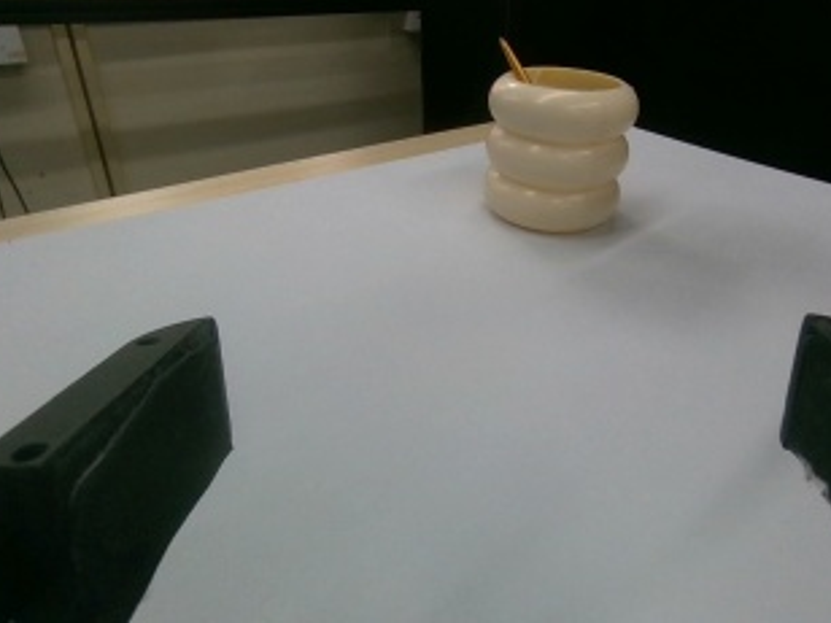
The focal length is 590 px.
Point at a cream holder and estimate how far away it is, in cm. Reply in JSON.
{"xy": [565, 114], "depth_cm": 37.3}
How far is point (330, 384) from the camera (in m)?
0.27
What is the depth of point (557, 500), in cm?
22.1
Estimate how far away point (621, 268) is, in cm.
38.3
